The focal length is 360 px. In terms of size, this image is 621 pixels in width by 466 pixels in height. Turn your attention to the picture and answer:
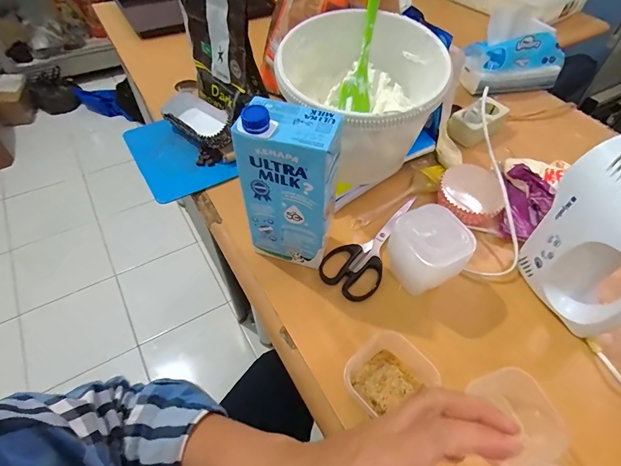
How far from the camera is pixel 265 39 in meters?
0.641

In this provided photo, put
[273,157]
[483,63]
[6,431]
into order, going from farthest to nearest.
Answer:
[483,63], [273,157], [6,431]

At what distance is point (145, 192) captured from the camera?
4.815ft

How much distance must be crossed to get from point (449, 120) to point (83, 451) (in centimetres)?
64.2

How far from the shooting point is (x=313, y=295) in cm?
44.2

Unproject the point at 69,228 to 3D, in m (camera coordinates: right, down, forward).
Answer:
(-0.927, -0.018, 1.404)

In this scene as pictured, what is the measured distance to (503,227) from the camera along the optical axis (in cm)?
49.2

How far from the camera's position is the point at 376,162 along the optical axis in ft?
1.520

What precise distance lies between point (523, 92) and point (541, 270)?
0.485 metres

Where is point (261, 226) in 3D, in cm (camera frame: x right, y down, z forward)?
(-5.8, -0.8, 42.3)

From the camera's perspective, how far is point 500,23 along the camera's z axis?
2.201 ft

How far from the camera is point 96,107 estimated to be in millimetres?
1961

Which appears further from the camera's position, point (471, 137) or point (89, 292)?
point (89, 292)

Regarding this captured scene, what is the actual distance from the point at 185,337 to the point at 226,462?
40.25 inches

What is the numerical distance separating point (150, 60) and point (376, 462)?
3.312ft

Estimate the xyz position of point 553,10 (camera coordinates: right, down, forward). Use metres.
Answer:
(0.627, -0.574, 0.894)

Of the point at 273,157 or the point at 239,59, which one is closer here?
the point at 273,157

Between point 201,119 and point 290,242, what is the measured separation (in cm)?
37.8

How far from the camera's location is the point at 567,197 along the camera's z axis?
362 millimetres

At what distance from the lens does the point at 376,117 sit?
37.5 cm

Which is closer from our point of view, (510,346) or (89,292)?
(510,346)

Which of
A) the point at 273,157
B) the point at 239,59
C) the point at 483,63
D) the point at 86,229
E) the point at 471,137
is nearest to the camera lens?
the point at 273,157

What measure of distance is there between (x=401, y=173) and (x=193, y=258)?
1023 millimetres
